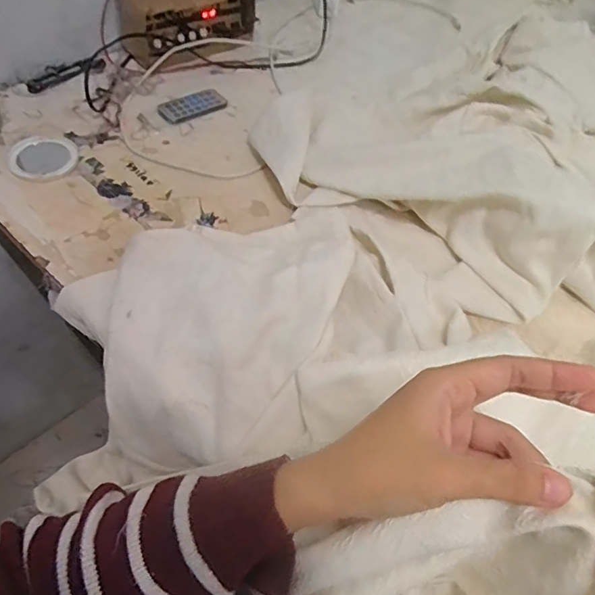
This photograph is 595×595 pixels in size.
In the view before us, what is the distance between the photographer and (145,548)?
250mm

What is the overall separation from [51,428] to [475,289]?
3.303 feet

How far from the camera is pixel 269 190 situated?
0.543m

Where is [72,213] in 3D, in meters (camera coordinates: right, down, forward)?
(-0.235, -0.087, 0.494)

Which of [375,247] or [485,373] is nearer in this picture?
[485,373]

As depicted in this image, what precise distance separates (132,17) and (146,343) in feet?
1.548

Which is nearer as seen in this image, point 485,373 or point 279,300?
point 485,373

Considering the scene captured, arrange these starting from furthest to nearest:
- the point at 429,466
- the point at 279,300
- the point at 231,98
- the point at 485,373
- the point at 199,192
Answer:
the point at 231,98, the point at 199,192, the point at 279,300, the point at 485,373, the point at 429,466

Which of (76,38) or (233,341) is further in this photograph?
(76,38)

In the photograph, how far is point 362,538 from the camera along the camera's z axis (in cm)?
24.1

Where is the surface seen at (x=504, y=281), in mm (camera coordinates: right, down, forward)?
(198, -15, 480)

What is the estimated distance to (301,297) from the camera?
0.397 m

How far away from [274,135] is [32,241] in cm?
28.1

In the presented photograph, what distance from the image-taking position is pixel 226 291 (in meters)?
0.394

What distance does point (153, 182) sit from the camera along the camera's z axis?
1.749 feet

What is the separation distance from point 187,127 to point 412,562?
53.6cm

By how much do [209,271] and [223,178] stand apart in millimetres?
193

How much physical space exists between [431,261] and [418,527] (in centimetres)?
29.4

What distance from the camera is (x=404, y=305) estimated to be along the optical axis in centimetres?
42.5

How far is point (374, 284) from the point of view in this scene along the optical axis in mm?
443

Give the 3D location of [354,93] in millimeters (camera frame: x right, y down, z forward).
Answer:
(77, -280, 685)

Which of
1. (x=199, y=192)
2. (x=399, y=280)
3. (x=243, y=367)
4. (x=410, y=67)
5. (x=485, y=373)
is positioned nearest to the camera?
(x=485, y=373)

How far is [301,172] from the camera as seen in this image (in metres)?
0.534
